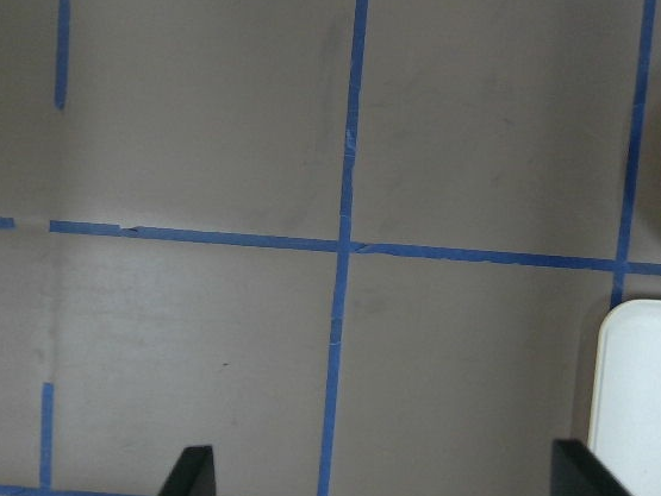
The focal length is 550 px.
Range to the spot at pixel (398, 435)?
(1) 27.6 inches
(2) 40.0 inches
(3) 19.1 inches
(3) 19.1 inches
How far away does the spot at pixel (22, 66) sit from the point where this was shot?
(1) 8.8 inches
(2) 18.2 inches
(2) 18.2 inches
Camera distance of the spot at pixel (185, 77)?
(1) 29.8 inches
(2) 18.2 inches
(2) 18.2 inches
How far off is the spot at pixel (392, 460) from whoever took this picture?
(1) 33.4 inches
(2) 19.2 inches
(2) 19.2 inches
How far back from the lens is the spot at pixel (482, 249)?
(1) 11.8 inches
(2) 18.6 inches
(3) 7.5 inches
(2) 18.6 inches
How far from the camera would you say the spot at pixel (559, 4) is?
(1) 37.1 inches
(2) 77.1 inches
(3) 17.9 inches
(3) 17.9 inches
